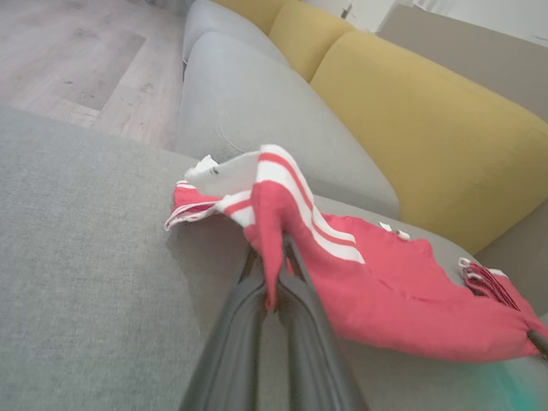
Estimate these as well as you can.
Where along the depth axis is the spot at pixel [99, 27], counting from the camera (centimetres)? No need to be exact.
~162 centimetres.
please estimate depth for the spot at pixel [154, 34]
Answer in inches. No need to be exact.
~79 inches.
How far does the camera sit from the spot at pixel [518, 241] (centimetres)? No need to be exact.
~80 centimetres.
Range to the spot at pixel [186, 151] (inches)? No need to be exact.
~25 inches.
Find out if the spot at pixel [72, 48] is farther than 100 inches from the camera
No.
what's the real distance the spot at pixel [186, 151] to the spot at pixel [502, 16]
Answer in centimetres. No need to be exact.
~158 centimetres.
